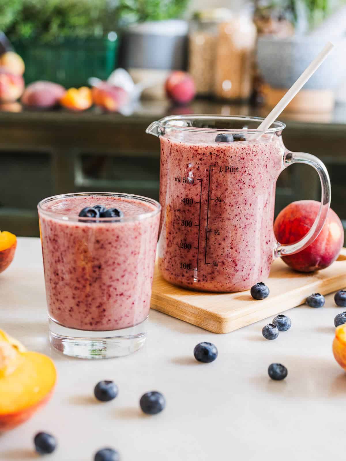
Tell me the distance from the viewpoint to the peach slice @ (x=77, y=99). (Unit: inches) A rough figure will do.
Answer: About 50 in.
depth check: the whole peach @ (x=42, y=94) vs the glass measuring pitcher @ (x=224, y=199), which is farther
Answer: The whole peach is further.
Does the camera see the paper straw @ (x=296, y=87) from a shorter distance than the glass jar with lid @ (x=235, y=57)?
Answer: Yes
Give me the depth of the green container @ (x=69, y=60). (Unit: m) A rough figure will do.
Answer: Around 1.40 m.
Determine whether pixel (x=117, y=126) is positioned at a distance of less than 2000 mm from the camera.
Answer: Yes
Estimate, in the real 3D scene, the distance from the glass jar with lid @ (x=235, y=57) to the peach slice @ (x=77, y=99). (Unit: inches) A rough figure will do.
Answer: Roughly 10 in.
